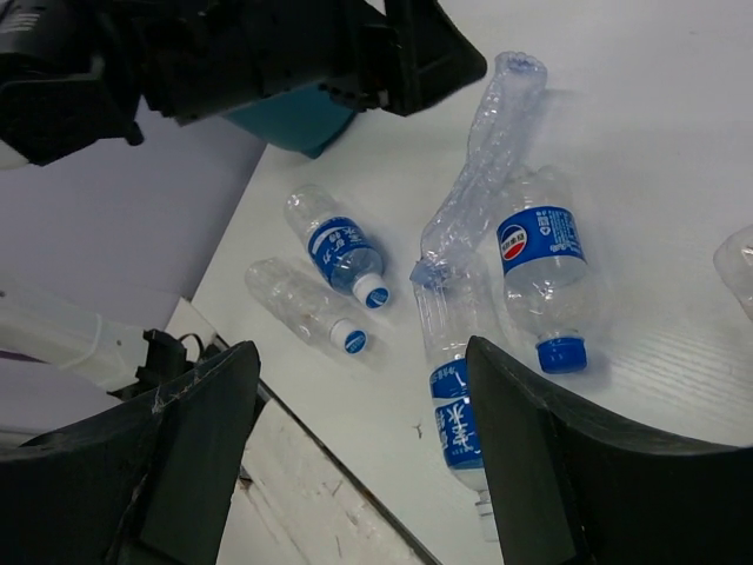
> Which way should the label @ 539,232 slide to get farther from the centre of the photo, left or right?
Right.
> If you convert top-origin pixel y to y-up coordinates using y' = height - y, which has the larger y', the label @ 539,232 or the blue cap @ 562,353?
The label.
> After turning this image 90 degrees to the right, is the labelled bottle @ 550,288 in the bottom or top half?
Bottom.
